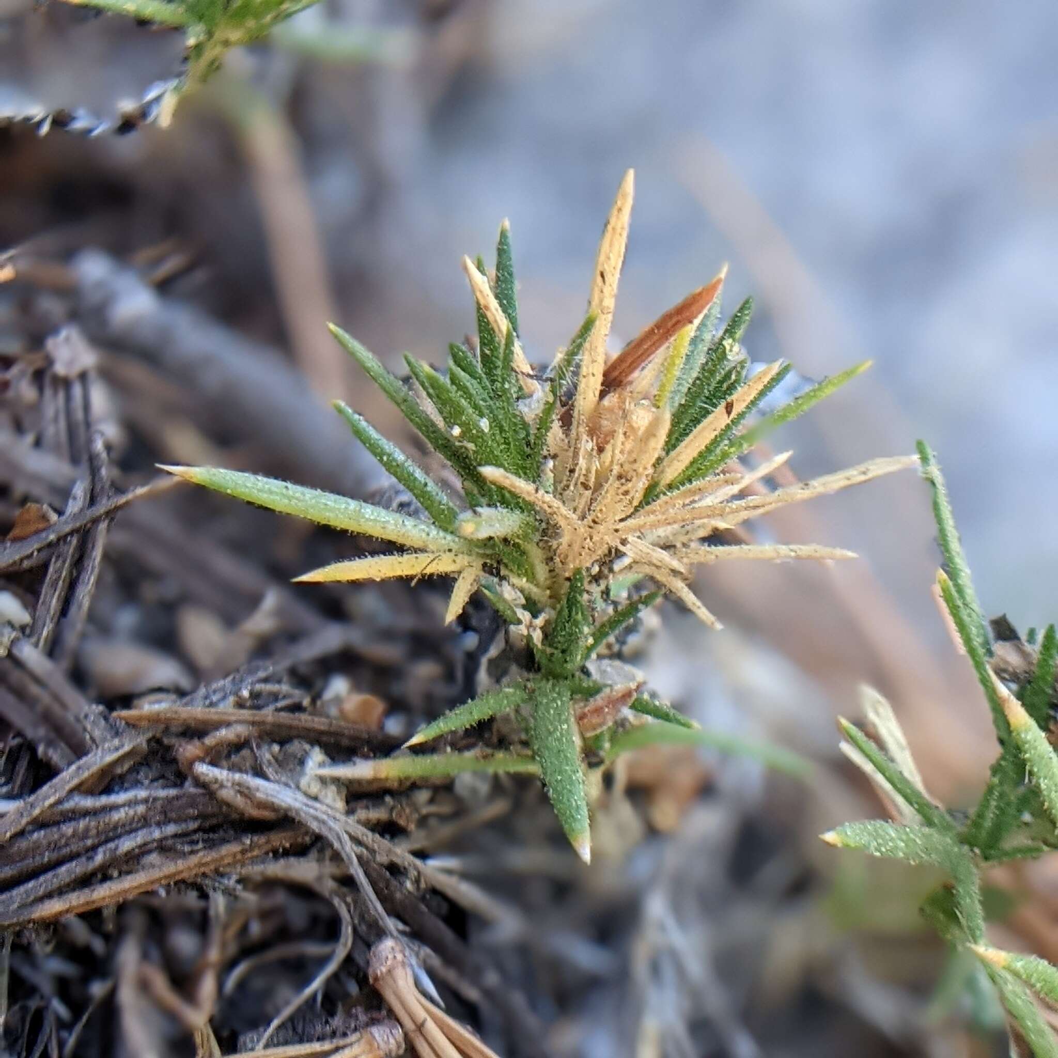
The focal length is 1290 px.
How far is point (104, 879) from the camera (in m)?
0.04
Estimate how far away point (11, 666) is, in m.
0.05
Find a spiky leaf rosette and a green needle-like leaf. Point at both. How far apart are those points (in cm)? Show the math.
Spiky leaf rosette: pixel (569, 494), depth ≈ 4.2 cm
Green needle-like leaf: pixel (324, 507), depth ≈ 3.9 cm
Offset in the image plane ≈ 0.8 cm
Depth offset = 4.2 - 3.9 = 0.3 cm
Total distance = √(offset in the image plane² + depth offset²) = √(0.8² + 0.3²) = 0.9 cm
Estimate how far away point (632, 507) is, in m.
0.04
